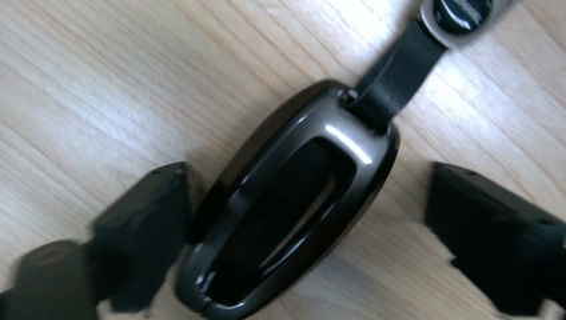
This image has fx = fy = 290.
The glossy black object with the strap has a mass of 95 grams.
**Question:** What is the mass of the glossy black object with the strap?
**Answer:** 95 grams

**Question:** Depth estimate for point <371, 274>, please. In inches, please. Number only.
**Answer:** 4.3

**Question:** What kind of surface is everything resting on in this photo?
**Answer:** A light wood-grain surface

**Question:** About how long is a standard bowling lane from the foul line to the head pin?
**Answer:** A standard bowling lane is about 18.3 meters (60 feet) from the foul line to the head pin.

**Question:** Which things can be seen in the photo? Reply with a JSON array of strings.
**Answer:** ["glossy black key fob", "black strap", "silver ring with a dark round center", "black gripper fingers", "light wood-grain surface"]

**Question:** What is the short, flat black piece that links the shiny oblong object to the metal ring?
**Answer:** A strap

